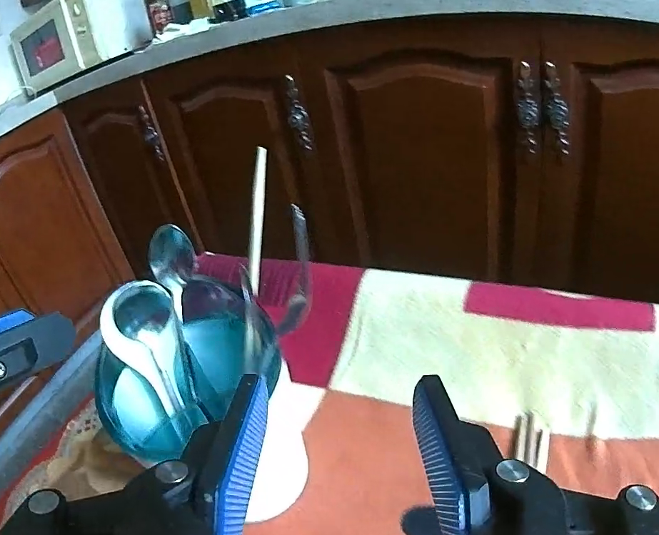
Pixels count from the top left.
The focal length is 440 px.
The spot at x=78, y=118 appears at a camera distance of 103.8 centimeters.
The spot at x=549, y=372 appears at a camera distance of 30.2 centimeters.
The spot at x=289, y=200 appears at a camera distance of 90.8 centimeters.
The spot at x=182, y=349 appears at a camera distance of 28.4 centimeters.
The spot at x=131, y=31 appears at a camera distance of 118.6 centimeters.
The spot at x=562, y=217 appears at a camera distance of 66.6 centimeters.
